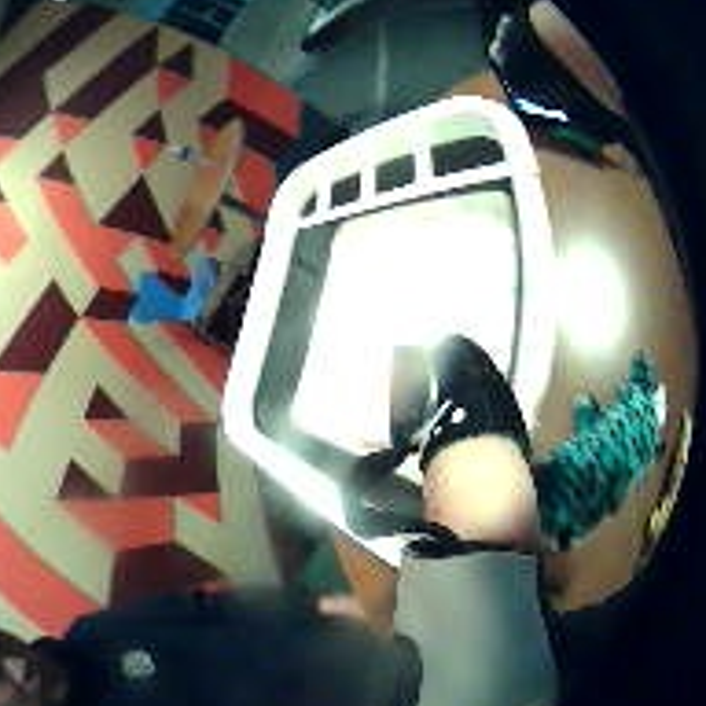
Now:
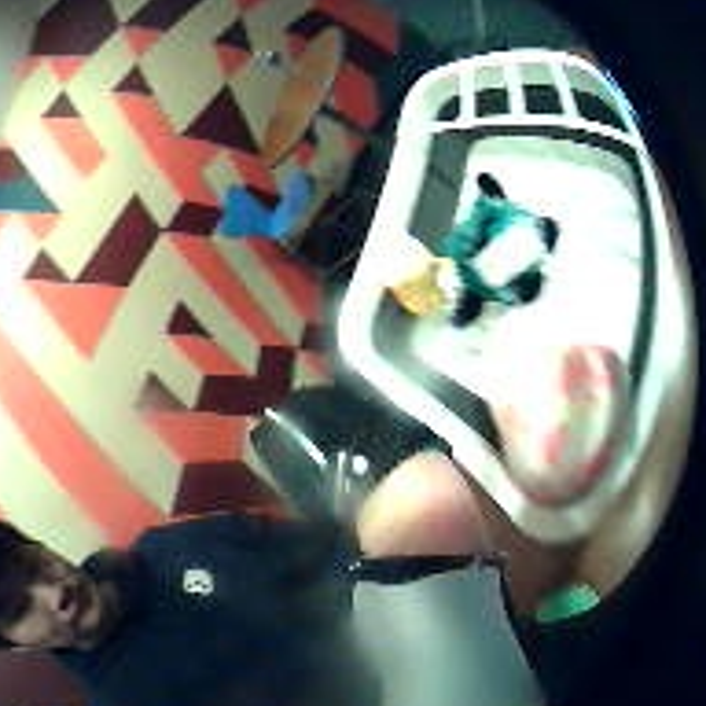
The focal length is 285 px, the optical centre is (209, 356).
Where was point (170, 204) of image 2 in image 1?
[86, 290]
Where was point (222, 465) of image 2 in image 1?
[154, 549]
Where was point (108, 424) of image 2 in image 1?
[29, 514]
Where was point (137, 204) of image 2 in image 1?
[55, 290]
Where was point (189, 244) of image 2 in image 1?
[104, 330]
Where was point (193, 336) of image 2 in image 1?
[112, 421]
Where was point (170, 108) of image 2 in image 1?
[90, 196]
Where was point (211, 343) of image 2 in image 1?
[130, 428]
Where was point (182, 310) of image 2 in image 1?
[99, 395]
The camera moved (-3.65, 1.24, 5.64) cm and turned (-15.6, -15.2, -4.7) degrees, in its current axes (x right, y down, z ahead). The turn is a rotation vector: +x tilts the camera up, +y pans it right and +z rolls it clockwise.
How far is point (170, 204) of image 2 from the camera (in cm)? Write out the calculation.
Same point in image 1: (86, 290)
Lens distortion: too large to triangulate
Estimated depth ≈ 196.5 cm
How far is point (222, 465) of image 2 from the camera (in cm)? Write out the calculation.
Same point in image 1: (154, 549)
Lens distortion: too large to triangulate
Estimated depth ≈ 132.9 cm
